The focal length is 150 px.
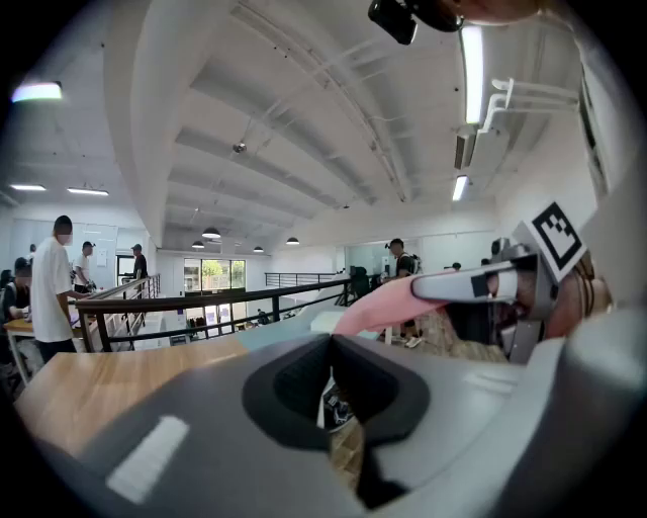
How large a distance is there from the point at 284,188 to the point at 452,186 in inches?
216.53

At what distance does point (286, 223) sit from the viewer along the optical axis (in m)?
7.36

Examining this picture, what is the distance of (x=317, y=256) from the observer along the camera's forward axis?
7011 millimetres

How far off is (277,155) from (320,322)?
151.02 inches

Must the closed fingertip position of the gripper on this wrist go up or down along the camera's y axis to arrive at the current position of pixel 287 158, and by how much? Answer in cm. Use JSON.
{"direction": "up", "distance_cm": 255.0}

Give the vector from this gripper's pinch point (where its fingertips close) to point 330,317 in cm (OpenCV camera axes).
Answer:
(1.2, 46.7, 117.8)

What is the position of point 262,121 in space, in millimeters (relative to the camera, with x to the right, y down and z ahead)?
(-1106, -2307, 1949)

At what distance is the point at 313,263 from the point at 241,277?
13.507 feet

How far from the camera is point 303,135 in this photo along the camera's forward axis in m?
2.56

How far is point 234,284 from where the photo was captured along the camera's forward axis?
7.23 metres

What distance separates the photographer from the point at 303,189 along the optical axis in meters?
4.79

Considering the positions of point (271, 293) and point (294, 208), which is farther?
point (294, 208)

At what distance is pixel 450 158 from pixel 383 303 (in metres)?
4.48

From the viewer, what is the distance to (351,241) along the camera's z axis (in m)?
6.15

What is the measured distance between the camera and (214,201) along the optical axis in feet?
14.68

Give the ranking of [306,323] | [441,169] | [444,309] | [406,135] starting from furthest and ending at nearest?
[441,169] > [406,135] > [306,323] > [444,309]

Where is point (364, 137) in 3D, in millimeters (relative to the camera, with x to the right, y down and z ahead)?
(669, -2217, 2321)

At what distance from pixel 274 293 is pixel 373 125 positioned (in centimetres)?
298.3

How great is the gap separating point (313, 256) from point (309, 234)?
109.2cm

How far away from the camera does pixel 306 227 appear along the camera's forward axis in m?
7.29

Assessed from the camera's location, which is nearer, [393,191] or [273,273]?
[393,191]

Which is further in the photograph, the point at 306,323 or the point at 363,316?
the point at 306,323

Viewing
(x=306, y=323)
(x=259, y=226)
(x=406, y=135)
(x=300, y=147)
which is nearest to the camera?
(x=306, y=323)

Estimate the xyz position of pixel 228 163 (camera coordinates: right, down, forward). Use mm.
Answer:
(-2500, -2402, 3097)

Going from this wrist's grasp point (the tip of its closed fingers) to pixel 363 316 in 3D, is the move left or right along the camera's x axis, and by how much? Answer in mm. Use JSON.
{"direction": "right", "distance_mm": 34}

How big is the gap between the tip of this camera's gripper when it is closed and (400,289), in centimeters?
9.6

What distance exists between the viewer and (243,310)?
8259mm
